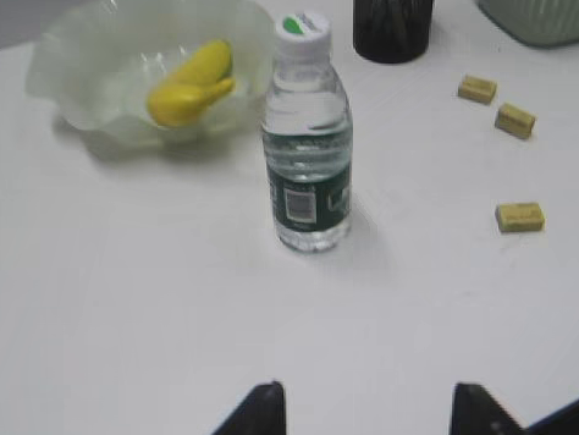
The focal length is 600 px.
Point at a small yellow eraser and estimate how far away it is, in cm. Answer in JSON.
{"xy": [514, 216], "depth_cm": 45.7}
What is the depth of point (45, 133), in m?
0.53
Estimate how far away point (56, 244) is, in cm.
45.0
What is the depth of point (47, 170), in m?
0.50
